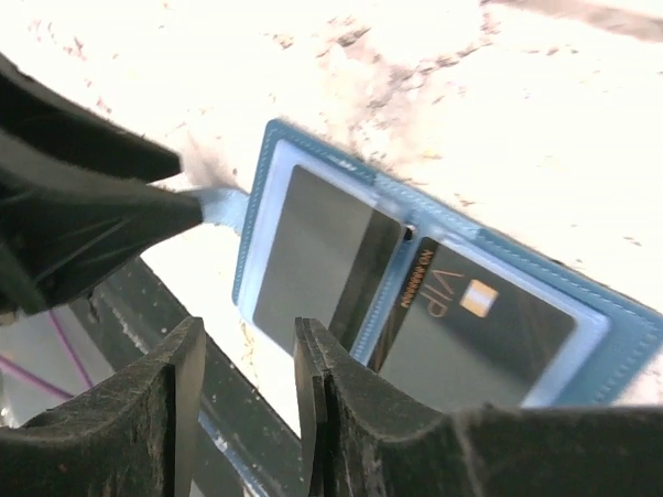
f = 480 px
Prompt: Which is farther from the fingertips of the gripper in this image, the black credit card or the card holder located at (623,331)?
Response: The card holder.

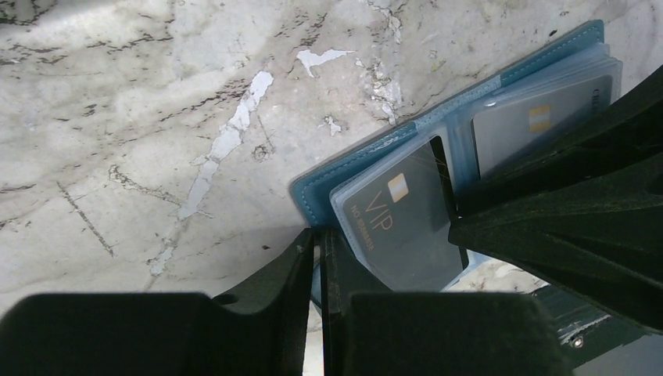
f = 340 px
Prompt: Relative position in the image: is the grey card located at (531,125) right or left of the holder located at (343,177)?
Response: Right.

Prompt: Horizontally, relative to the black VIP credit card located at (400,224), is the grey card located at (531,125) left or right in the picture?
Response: Right.

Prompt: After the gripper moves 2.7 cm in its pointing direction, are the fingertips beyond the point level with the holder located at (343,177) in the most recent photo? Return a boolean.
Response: True

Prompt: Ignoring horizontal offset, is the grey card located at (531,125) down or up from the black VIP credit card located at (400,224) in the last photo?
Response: Up.

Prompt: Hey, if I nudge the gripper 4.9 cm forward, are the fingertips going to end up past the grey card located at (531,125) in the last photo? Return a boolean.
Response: True

